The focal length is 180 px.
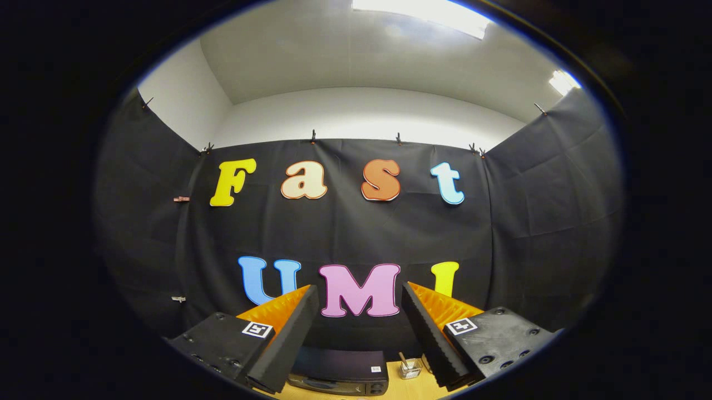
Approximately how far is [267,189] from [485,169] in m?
1.244

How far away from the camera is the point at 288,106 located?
1.401 metres

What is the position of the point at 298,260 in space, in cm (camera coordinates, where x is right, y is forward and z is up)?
(-26.3, 68.3, -27.7)

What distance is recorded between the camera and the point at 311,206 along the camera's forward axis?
75.9 cm

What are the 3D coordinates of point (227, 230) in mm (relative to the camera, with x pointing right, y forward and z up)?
(-657, 686, -159)

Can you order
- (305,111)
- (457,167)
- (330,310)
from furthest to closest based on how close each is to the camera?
1. (305,111)
2. (457,167)
3. (330,310)

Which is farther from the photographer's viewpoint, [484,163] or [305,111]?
[305,111]

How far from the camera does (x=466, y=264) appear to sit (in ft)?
2.328

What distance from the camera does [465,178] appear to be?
0.865 m

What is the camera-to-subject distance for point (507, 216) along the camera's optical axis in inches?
29.06

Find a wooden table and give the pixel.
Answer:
[401,390]

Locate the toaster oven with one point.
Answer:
(339,370)

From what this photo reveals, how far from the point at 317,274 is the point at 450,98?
2.337 m

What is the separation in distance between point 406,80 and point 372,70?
37.1 cm

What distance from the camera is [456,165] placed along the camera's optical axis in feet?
2.909

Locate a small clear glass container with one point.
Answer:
(410, 367)

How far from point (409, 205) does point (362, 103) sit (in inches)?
49.81

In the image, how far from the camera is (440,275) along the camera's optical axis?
27.07 inches

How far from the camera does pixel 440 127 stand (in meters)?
1.369
